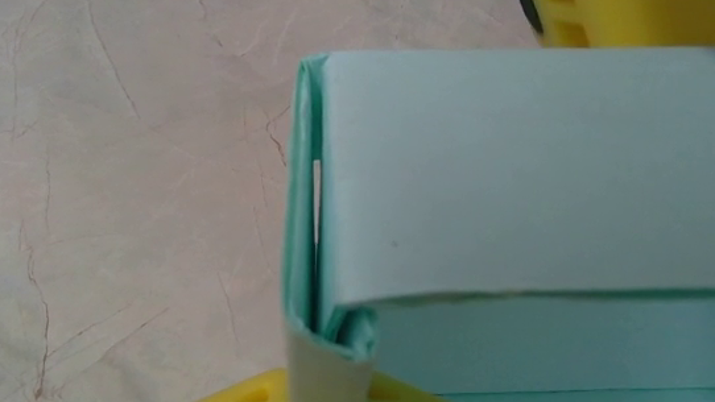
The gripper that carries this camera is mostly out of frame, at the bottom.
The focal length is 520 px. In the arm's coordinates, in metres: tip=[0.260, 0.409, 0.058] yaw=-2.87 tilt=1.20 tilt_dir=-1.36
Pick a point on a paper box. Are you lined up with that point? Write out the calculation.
Paper box: pixel (515, 162)
Spot straight below the gripper: (318, 398)
Gap right in the picture ≈ 0.011 m
Gap up in the picture ≈ 0.001 m
Picture right, in the arm's axes = (cos(yaw), sin(yaw)) = (cos(-2.87), sin(-2.87)) = (-0.963, -0.268)
Picture up, in the arm's axes = (-sin(yaw), cos(yaw)) = (0.268, -0.963)
Move = gap right · picture right + gap up · picture up = 0.011 · (-0.963, -0.268) + 0.001 · (0.268, -0.963) = (-0.010, -0.004) m
Goal = tip + move = (0.260, 0.409) + (-0.010, -0.004) = (0.250, 0.405) m
Distance to move = √((-0.010)² + (-0.004)²) = 0.011 m
Lined up (within 0.02 m)? 0.011 < 0.02, so yes
